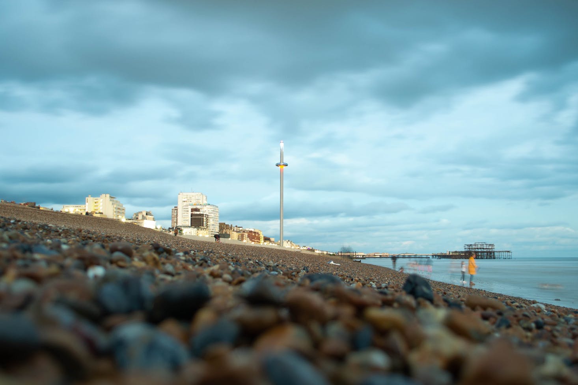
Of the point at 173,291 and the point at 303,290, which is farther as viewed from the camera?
the point at 303,290

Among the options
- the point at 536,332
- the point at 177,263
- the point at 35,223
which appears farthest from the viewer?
the point at 35,223

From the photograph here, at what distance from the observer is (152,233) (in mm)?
24297

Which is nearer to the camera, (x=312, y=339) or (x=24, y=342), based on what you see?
(x=24, y=342)

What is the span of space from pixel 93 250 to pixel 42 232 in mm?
4010

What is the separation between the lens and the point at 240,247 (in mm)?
24500

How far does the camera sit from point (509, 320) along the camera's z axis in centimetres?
394

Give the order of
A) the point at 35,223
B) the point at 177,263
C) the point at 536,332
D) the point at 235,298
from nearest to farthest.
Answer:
the point at 235,298 → the point at 536,332 → the point at 177,263 → the point at 35,223

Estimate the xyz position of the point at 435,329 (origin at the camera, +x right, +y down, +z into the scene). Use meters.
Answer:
(0.89, 0.84, 2.46)

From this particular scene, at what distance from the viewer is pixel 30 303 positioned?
2.08 meters

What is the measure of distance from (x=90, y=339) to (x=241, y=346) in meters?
0.70

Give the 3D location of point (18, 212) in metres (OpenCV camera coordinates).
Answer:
(-13.13, 0.99, 19.62)

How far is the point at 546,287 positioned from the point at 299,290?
23233 millimetres

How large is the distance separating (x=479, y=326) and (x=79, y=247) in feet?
14.3

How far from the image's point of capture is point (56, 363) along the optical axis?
158cm

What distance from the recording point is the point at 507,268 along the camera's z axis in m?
48.9

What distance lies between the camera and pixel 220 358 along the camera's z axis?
1679 millimetres

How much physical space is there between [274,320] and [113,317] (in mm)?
864

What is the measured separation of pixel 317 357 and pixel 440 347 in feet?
2.28

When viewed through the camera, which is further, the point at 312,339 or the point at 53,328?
the point at 312,339

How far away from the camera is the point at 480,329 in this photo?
3008 mm

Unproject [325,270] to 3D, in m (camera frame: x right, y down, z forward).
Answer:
(1.27, 2.76, 14.28)

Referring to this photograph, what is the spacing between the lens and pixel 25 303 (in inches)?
81.7
